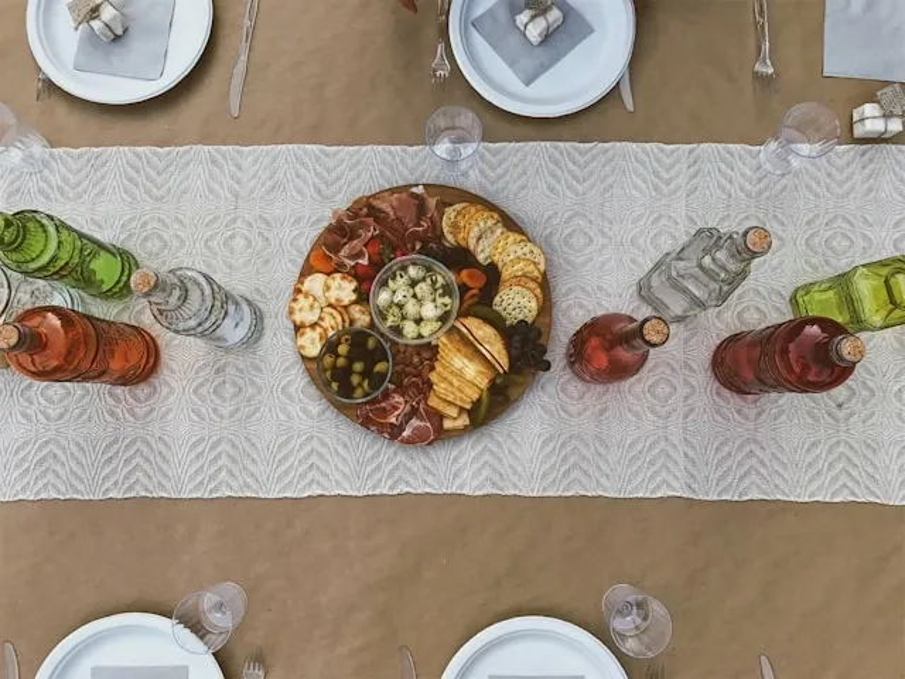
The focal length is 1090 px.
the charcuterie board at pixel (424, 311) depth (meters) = 1.42
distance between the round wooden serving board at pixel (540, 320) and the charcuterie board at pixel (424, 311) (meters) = 0.17
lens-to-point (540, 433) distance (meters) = 1.49
